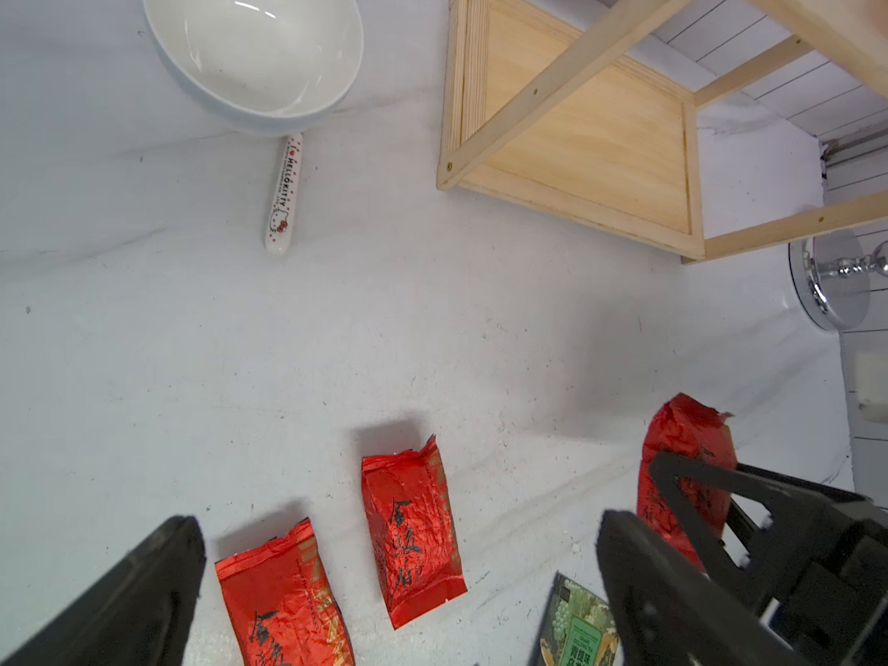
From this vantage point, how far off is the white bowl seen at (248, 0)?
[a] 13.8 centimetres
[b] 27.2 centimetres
[b]
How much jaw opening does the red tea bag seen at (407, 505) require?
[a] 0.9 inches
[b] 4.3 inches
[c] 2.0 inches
[c]
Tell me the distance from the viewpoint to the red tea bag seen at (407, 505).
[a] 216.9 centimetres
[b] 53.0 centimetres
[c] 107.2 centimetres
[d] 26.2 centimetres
[d]
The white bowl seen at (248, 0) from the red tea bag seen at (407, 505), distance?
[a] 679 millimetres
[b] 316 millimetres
[b]
